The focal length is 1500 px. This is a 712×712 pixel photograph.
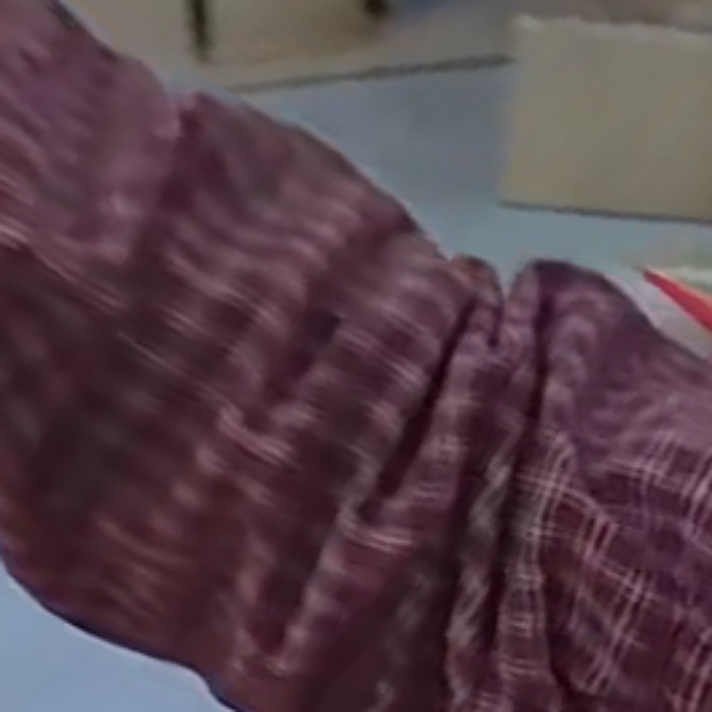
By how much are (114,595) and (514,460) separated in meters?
0.09

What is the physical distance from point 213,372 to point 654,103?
66.3 cm

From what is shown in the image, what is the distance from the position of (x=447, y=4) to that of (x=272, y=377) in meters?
0.84

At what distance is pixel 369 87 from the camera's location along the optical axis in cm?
100.8

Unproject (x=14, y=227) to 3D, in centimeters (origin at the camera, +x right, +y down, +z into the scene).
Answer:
(-5.7, -2.2, 25.1)

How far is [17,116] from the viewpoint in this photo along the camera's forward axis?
0.26 metres

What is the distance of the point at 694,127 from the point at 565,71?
3.52 inches

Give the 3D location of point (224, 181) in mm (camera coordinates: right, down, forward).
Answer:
(-26, -34, 295)

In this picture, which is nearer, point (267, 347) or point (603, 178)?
point (267, 347)

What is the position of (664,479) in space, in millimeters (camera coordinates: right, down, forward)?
(56, 22, 273)

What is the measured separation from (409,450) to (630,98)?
25.52 inches

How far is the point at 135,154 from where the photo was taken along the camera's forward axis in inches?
10.80

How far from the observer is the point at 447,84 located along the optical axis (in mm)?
1025

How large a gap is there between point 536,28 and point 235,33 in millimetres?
225

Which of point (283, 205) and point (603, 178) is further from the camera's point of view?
point (603, 178)

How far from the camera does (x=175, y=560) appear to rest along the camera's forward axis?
0.29 meters

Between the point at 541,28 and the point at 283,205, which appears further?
the point at 541,28

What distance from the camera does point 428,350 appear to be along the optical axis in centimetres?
29.3

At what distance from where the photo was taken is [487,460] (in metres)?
0.29

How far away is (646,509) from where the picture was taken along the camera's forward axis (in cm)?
27.4

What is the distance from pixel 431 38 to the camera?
3.314ft

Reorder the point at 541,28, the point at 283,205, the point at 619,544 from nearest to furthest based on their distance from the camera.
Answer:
the point at 619,544 → the point at 283,205 → the point at 541,28

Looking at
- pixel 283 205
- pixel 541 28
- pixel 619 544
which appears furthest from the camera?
pixel 541 28
